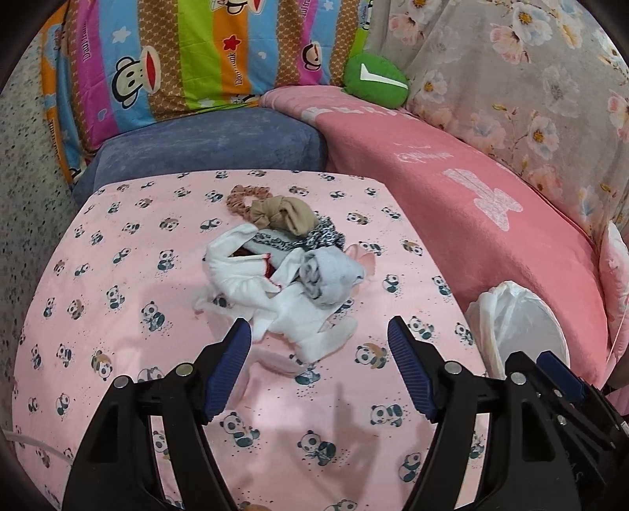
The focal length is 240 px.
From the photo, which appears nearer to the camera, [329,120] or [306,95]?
[329,120]

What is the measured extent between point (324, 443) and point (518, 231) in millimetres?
555

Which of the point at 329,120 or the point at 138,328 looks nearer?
the point at 138,328

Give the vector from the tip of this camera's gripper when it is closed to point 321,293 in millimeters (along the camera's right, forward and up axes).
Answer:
(2, 100, 1)

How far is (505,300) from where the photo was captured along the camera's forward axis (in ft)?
1.06

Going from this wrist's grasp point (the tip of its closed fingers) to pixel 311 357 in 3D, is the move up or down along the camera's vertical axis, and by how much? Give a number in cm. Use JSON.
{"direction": "down", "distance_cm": 5.7}

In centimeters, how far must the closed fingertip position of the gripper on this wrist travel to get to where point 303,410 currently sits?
11.5

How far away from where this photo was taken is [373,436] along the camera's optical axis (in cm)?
17.3

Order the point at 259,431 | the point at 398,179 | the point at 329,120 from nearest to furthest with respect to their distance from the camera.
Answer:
the point at 259,431
the point at 398,179
the point at 329,120

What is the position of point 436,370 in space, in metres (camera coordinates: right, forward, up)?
(0.042, 0.074, -0.041)

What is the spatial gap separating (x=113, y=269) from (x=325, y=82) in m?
1.15

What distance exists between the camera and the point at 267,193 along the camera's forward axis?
36.0cm

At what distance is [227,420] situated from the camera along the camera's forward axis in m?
0.17

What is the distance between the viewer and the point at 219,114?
0.73 m

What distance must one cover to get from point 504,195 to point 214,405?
77.0 cm

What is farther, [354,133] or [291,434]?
[354,133]

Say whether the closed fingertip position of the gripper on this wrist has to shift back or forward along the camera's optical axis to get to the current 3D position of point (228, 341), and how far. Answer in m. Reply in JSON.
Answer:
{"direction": "back", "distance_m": 0.039}

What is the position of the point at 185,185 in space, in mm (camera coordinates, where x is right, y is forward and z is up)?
(-246, 380, 132)

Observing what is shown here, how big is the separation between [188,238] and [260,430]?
25.3cm

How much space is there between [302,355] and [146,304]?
0.18 meters

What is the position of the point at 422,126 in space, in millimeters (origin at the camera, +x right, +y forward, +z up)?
(429, 839, 547)

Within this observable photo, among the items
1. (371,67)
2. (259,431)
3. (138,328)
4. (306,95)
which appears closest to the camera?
(259,431)

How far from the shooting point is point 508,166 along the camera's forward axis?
755mm

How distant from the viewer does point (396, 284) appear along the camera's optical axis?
30.2 centimetres

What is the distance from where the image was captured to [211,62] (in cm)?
56.8

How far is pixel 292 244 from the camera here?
27.0 cm
